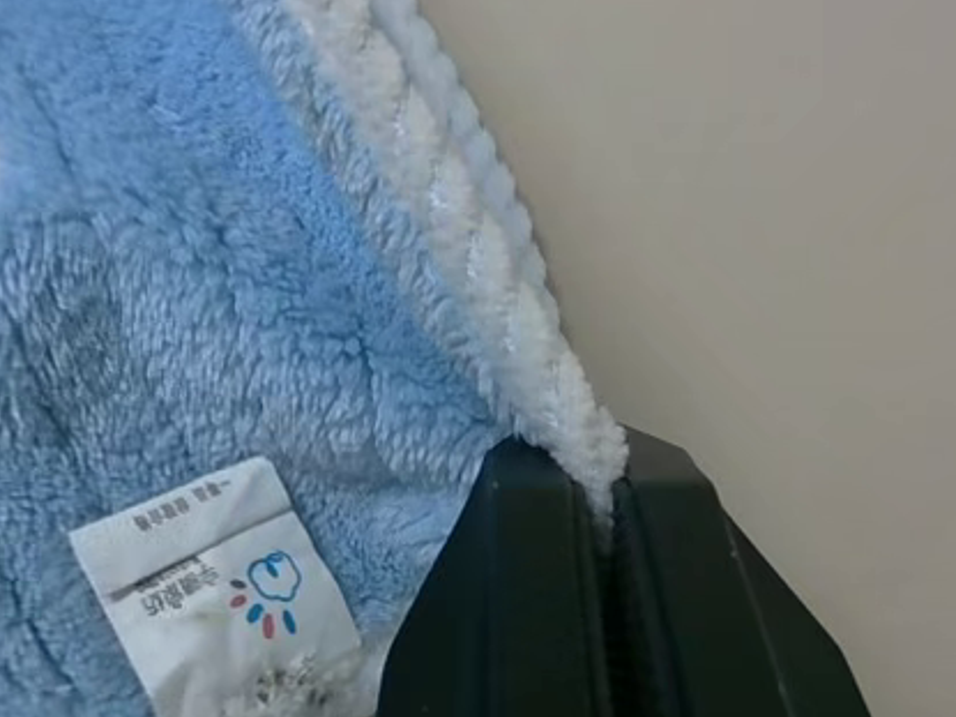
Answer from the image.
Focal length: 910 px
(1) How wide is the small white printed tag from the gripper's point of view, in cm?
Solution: I'd estimate 2.1 cm.
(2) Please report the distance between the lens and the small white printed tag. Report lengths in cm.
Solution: 9.3 cm.
